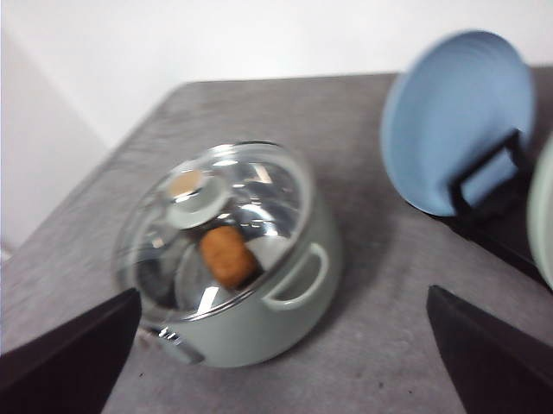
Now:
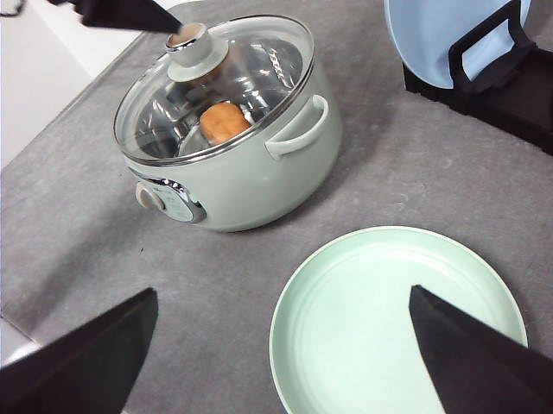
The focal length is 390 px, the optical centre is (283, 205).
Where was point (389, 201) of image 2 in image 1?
[393, 338]
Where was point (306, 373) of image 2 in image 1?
out of view
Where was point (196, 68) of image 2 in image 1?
[195, 214]
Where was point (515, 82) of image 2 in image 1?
[517, 207]
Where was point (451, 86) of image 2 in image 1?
[451, 212]
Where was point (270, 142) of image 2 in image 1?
[269, 300]
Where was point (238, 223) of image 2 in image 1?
[238, 364]
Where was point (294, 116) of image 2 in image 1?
[292, 267]
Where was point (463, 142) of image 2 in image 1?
[467, 273]
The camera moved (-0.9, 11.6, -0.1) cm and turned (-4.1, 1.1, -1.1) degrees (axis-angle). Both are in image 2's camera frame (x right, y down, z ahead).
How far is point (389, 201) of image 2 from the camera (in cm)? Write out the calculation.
In image 1: (393, 338)
Lens distortion: small
With the camera's turn undone = (393, 338) rotated by (4.1, -1.1, 1.1) degrees = (380, 309)
Disparity in y = 309 − 201 = 108 px
Pixels from centre = 309 − 205 = 104 px
Depth = (focal length × move down − pixels from centre × move ahead) ÷ disparity = (390 × 11.6 − 104 × (-0.1)) ÷ 108 = (4524 − (-10.4)) ÷ 108 = 4534.4 ÷ 108 = 42.0 cm
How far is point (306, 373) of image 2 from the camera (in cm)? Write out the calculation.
In image 1: out of view, so can't triangulate
Depth by eye ≈ 33.1 cm
